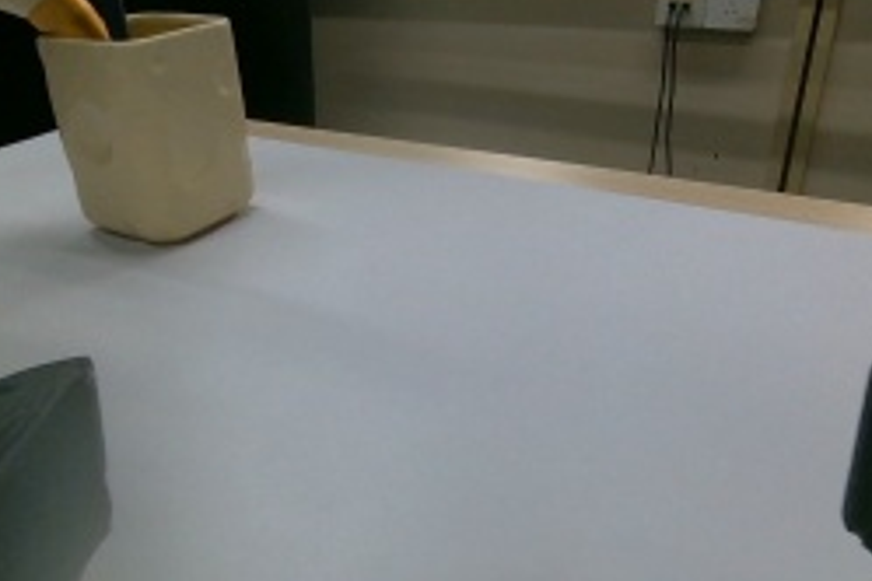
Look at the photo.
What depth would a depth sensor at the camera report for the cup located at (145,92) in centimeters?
Roughly 37.6 cm.

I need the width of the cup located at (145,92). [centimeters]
It's about 9.8 cm across.

